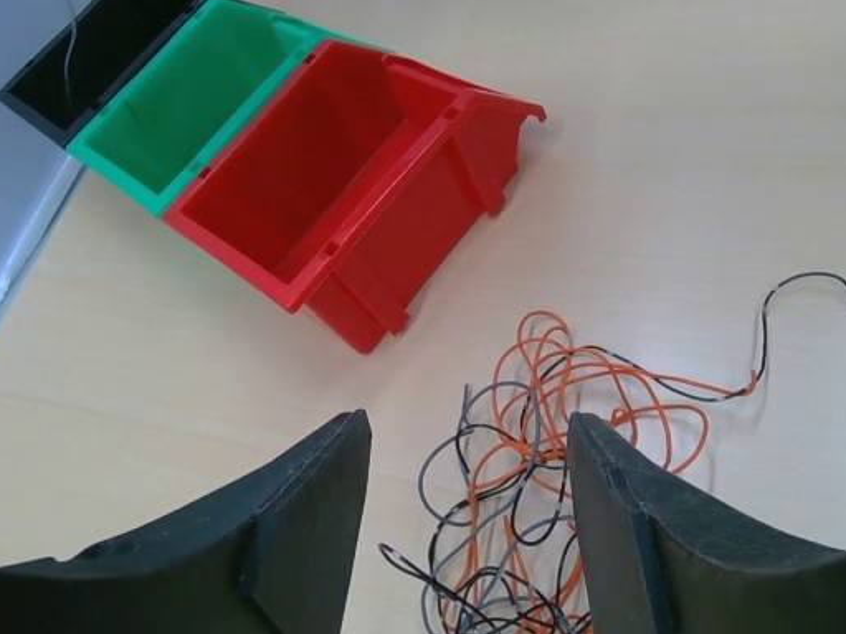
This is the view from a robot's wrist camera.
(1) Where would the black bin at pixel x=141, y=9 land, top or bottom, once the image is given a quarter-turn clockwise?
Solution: top
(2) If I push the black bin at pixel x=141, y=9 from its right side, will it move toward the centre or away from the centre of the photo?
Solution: away from the centre
